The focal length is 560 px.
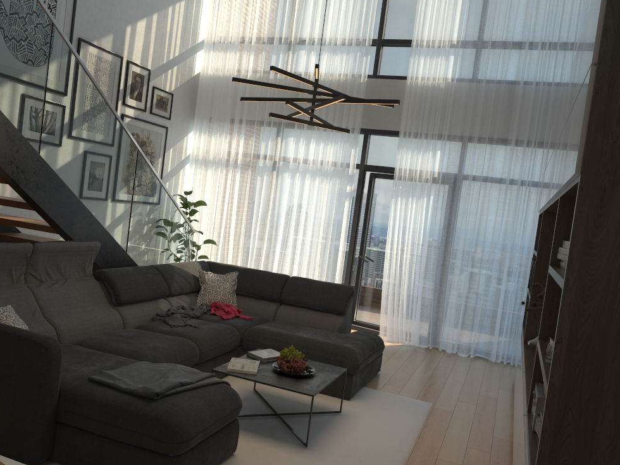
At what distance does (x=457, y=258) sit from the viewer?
249 inches

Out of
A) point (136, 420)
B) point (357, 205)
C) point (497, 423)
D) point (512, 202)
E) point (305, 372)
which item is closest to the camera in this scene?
point (136, 420)

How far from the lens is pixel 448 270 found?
6.35 m

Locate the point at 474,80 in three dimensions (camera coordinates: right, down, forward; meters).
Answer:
(1.82, -1.69, 6.25)

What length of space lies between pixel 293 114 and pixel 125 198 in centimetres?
172

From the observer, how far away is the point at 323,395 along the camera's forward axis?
14.4ft

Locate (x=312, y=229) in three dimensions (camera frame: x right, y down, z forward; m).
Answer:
(0.04, -0.03, 7.04)

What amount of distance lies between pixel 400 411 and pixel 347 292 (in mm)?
1278

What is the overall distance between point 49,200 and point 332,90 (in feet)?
7.00

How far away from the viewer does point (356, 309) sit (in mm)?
7236

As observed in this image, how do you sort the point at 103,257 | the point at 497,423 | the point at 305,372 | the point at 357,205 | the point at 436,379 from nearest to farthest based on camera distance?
the point at 305,372 < the point at 497,423 < the point at 103,257 < the point at 436,379 < the point at 357,205

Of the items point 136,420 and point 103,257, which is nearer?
point 136,420

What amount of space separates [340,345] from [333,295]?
2.70 ft

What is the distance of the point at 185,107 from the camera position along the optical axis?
7408mm

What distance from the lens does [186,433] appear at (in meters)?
2.62

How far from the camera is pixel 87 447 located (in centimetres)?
273

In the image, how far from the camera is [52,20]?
3.82 m

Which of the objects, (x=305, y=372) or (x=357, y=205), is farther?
(x=357, y=205)

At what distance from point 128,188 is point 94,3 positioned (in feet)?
7.32

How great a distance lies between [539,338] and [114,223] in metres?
3.40

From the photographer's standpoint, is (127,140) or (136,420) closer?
(136,420)

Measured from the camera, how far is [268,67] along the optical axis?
286 inches

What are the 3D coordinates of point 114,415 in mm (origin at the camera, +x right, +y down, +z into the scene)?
(-934, 878, 2678)
